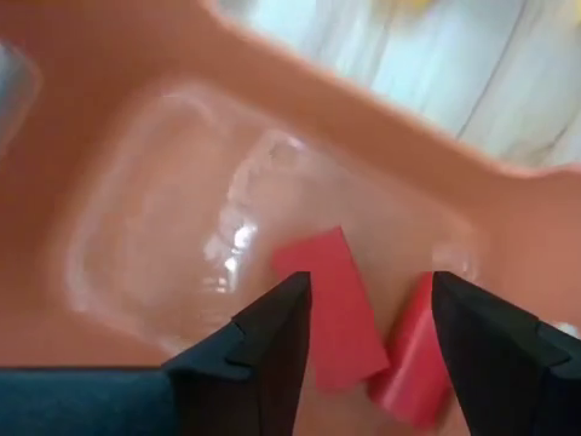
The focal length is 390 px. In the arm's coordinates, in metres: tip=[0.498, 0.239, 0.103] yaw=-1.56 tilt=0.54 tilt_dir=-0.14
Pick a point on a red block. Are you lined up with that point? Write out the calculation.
Red block: at (347, 353)
Spot straight below the gripper: (354, 291)
Error right in the picture ~ -0.002 m
Error up in the picture ~ -0.024 m
Picture right, in the arm's axes = (cos(yaw), sin(yaw)) = (cos(-1.56), sin(-1.56)) = (0.011, -1.000)
Picture up, in the arm's axes = (-sin(yaw), cos(yaw)) = (1.000, 0.011)
Move = error right * picture right + error up * picture up = -0.002 * (0.011, -1.000) + (-0.024) * (1.000, 0.011) = (-0.024, 0.002) m
Target = tip + move = (0.498, 0.239) + (-0.024, 0.002) = (0.474, 0.241) m
Distance to move = sqrt((-0.024)**2 + 0.002**2) = 0.024 m
Lined up (within 0.02 m)? 0.024 >= 0.02, so no
